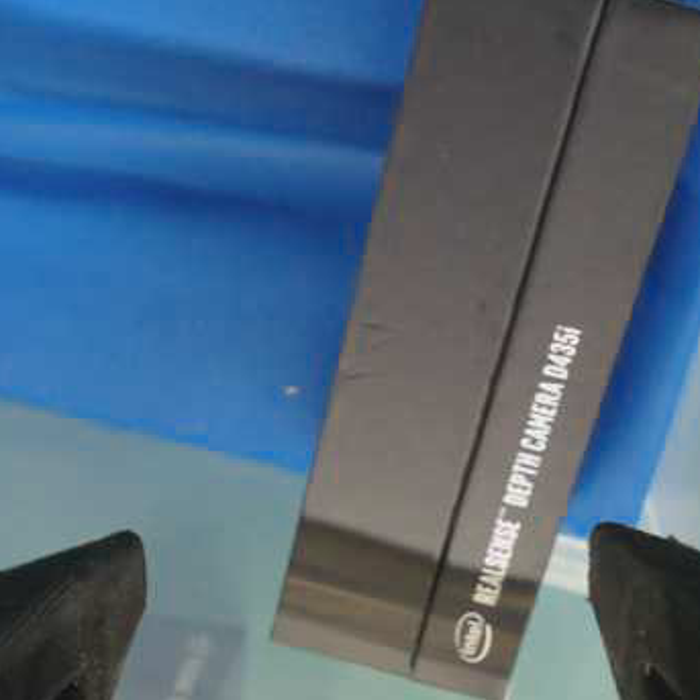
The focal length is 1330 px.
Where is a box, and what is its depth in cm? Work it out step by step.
Location: (505, 339)
Endpoints: (358, 286), (615, 359)
Size in pixels = √((615 − 358)² + (359 − 286)²) = 267 px
Physical size ≈ 5.0 cm
Distance = focal length × physical size / size in pixels = 1330 × 5.0 / 267 = 24.9 cm
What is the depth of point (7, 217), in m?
0.344
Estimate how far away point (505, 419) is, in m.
0.256
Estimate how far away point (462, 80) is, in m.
0.237
